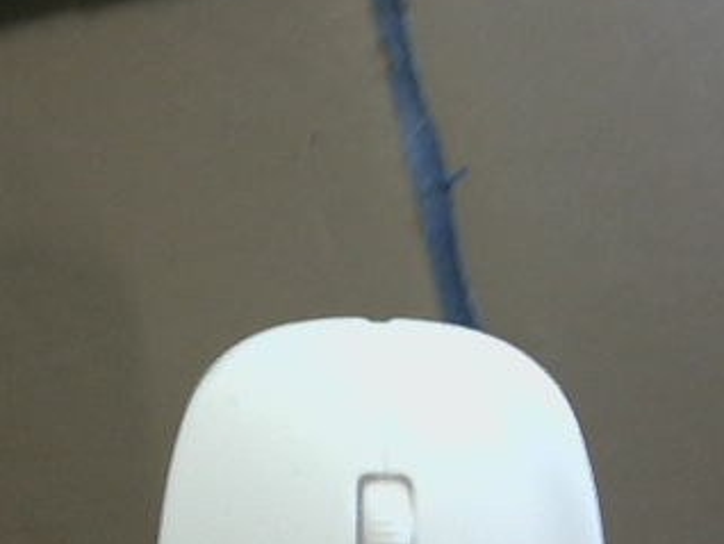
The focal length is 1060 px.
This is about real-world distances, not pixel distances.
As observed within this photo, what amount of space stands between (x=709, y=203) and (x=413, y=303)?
0.083 meters

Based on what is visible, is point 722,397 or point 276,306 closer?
point 276,306

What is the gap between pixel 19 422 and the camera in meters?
0.241

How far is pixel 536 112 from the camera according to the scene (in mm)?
275

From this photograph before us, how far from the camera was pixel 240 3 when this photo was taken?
10.33 inches

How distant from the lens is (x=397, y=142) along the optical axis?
0.874ft

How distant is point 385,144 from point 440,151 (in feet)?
0.046

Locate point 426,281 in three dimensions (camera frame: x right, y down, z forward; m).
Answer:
(0.016, 0.002, 0.264)

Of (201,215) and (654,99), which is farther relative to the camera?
(654,99)

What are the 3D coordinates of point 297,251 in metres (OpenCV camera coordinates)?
(-0.016, -0.005, 0.258)

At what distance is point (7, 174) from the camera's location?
24.6 centimetres

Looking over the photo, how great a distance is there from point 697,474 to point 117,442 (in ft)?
0.473

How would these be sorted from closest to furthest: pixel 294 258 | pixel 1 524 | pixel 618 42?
1. pixel 1 524
2. pixel 294 258
3. pixel 618 42

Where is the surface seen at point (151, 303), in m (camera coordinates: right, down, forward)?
(-0.050, 0.008, 0.250)

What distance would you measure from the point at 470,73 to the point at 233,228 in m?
0.073

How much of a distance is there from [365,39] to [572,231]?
71 millimetres

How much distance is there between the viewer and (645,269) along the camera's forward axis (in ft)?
0.905

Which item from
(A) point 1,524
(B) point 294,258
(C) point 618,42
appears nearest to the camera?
(A) point 1,524

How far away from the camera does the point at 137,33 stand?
25.6cm

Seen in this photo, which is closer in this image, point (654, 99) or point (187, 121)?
point (187, 121)

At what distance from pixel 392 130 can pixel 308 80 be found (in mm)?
25

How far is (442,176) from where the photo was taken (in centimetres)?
26.8

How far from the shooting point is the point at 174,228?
253 millimetres
